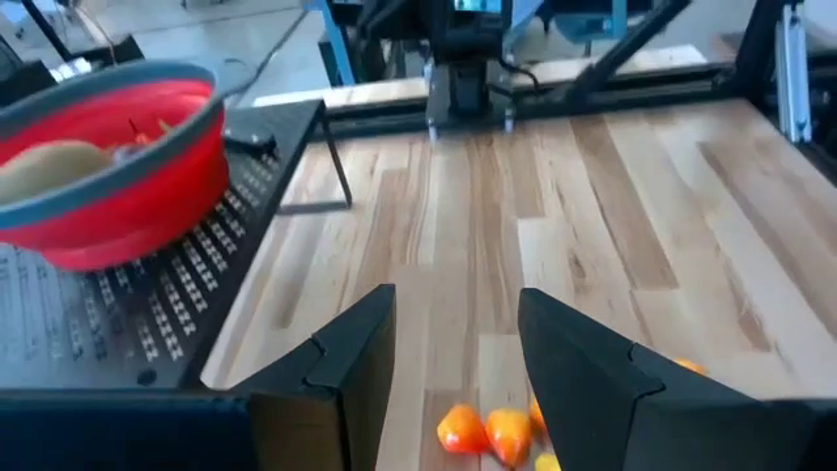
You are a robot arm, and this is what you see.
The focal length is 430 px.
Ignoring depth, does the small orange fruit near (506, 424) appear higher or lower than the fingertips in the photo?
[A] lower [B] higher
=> [A]
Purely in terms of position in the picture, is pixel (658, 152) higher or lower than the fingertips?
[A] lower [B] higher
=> [B]
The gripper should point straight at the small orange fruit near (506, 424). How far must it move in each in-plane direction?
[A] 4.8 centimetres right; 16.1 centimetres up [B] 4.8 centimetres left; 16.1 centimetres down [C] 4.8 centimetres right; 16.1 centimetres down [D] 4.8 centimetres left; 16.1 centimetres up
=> [C]
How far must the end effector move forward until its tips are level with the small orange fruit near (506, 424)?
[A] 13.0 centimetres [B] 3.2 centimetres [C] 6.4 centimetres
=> [A]
